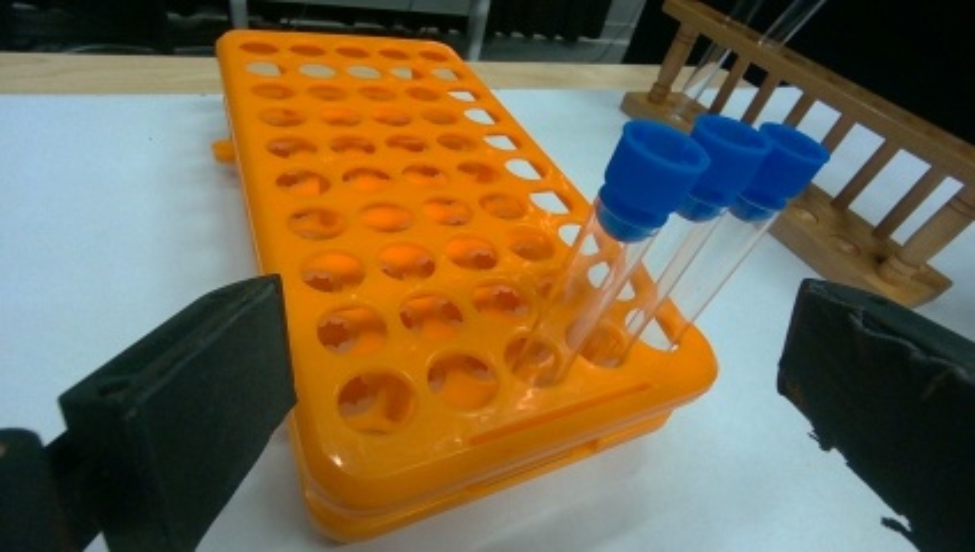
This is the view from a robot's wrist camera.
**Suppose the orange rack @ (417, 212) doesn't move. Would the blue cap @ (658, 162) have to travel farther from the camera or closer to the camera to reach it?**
farther

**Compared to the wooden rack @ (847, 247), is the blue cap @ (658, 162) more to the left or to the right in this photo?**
left

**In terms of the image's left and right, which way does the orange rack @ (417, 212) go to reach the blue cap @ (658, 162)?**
right

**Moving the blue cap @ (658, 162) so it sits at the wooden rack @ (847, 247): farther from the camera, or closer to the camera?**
farther

